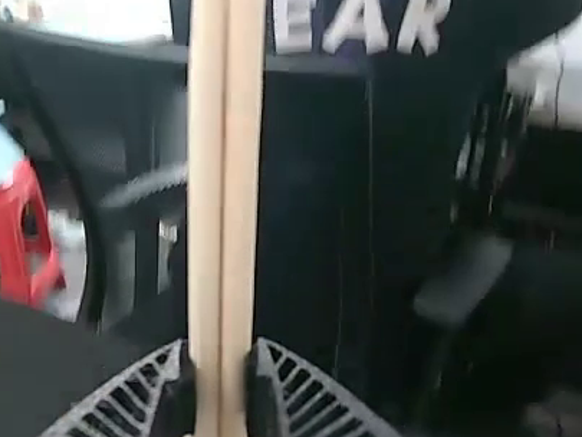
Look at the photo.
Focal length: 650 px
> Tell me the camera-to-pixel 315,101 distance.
22.7 inches
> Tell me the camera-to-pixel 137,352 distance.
18.9 inches
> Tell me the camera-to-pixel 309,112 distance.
22.9 inches
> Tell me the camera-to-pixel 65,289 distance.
56.4 inches
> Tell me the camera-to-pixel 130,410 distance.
4.0 inches
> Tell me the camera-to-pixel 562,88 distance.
51.7 inches
